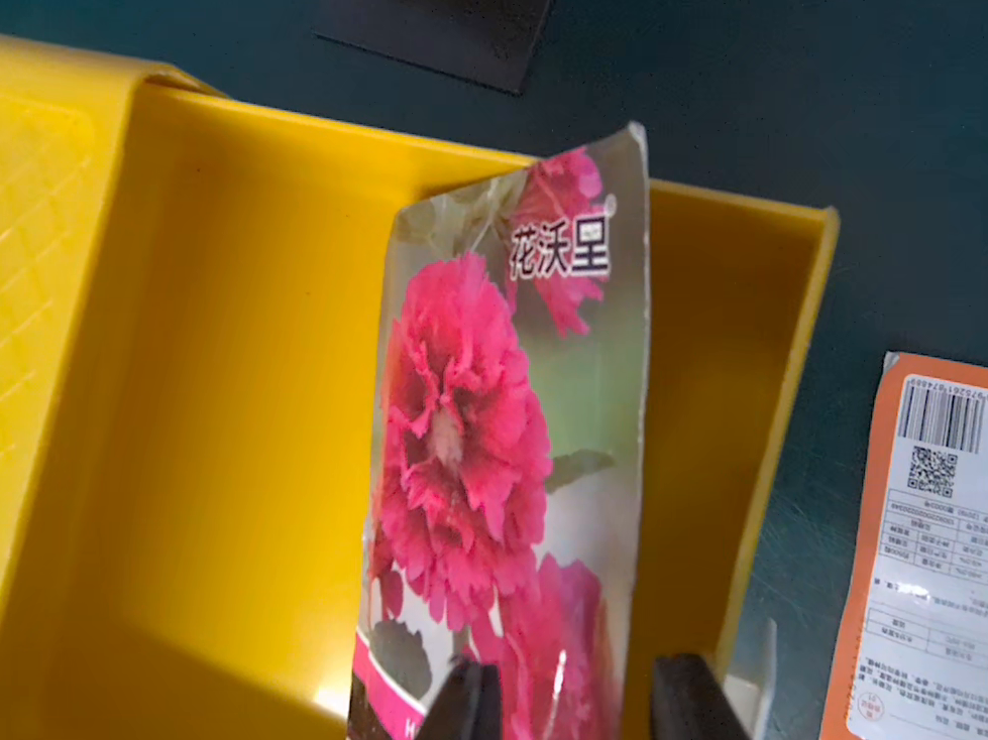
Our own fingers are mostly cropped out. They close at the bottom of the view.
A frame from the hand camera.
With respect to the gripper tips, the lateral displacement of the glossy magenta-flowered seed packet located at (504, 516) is 0.015 metres left.
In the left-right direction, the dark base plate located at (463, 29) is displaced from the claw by 0.061 metres left.
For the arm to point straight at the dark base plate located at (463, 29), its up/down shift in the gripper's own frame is 0.057 metres up.
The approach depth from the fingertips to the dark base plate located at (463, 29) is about 0.344 metres.
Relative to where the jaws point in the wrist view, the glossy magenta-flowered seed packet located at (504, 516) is 0.006 metres up.
